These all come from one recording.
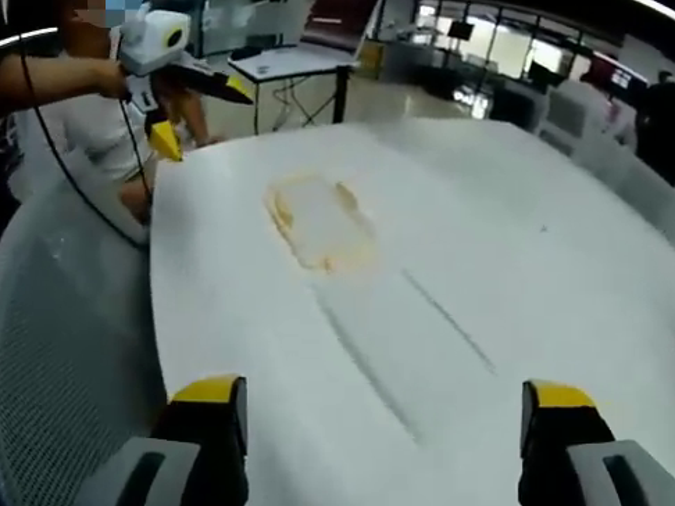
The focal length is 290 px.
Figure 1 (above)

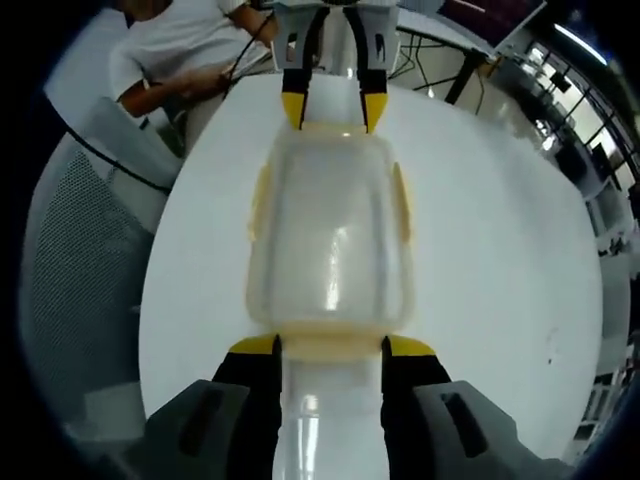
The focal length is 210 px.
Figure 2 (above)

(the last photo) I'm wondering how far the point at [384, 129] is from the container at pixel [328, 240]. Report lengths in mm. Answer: 185 mm.
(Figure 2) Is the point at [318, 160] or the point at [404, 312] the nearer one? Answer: The point at [404, 312].
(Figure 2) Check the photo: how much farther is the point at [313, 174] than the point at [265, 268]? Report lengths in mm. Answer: 40 mm.
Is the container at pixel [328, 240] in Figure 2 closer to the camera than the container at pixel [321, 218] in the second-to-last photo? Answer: Yes.
